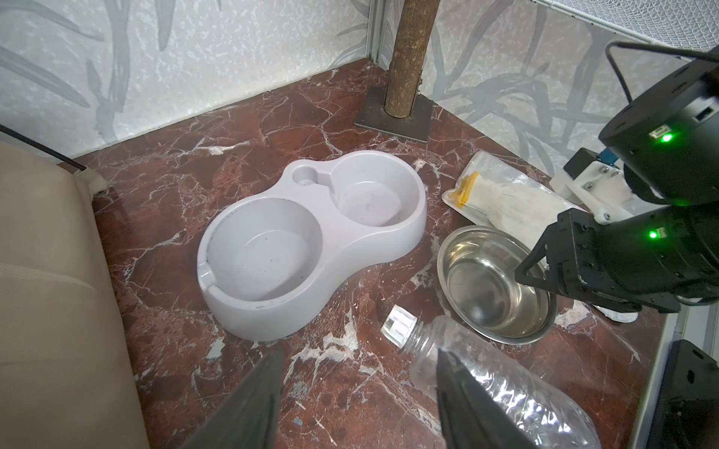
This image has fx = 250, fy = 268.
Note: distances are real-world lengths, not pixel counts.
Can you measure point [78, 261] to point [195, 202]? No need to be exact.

about 0.14 metres

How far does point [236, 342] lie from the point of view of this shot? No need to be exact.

about 0.27 metres

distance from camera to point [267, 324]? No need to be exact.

about 0.25 metres

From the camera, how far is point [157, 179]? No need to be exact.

about 0.37 metres

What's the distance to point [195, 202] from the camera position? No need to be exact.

about 0.36 metres

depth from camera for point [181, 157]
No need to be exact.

about 0.40 metres

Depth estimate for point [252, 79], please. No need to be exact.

about 0.53 metres

